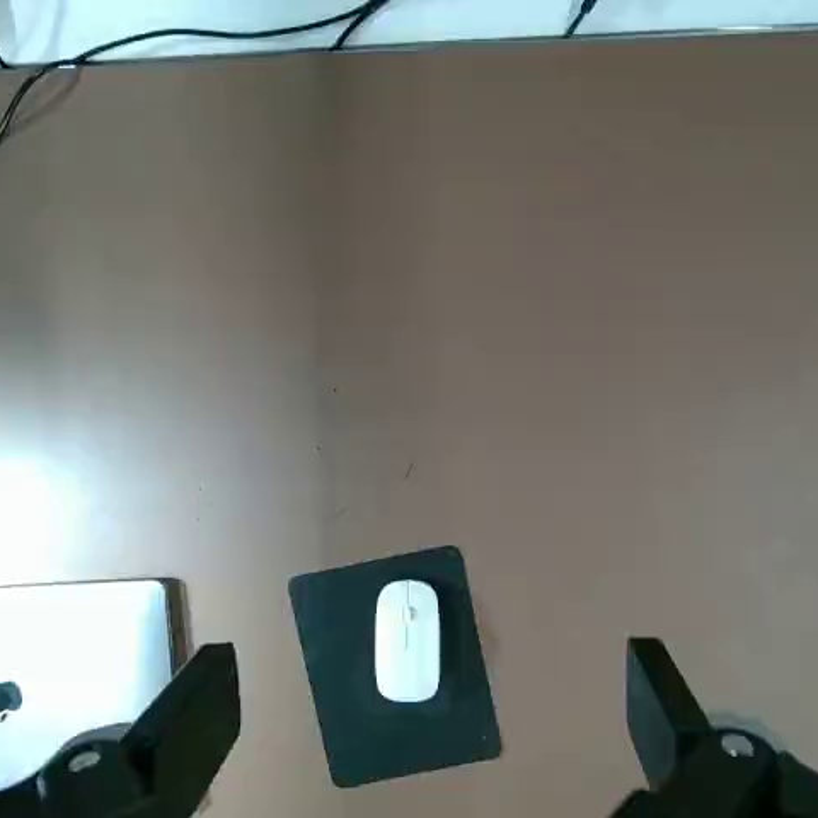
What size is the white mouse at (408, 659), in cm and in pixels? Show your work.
Real size ≈ 11.1 cm
Opposite edges: (408, 580), (408, 702)
Apparent size = 702 - 580 = 122 px
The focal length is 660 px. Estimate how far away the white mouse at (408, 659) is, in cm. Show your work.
Distance = focal length × real size / apparent size = 660 × 11.1 / 122 = 60.0 cm
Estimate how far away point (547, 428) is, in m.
0.600
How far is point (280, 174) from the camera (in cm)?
58.8
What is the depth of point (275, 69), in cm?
58.3
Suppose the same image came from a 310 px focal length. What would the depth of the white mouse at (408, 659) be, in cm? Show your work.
Distance = focal length × real size / apparent size = 310 × 11.1 / 122 = 28.2 cm
